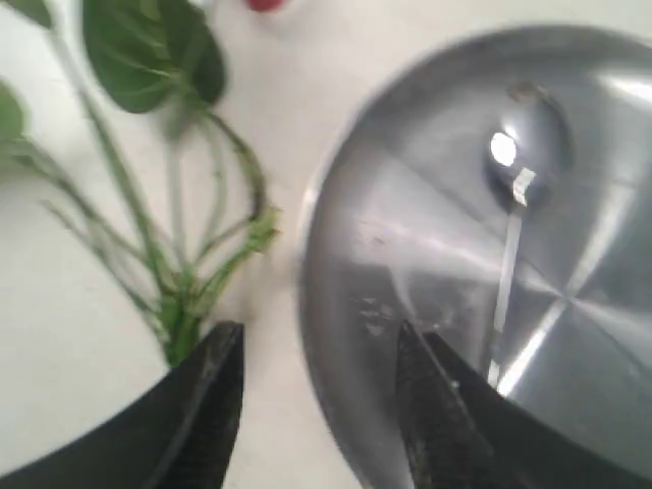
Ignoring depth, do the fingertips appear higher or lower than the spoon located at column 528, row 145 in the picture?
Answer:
Lower.
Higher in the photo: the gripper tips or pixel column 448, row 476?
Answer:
The gripper tips.
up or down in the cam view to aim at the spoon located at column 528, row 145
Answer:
Up.
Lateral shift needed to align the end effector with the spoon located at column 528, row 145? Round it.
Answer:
10 centimetres right.
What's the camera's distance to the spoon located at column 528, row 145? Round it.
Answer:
About 24 centimetres.
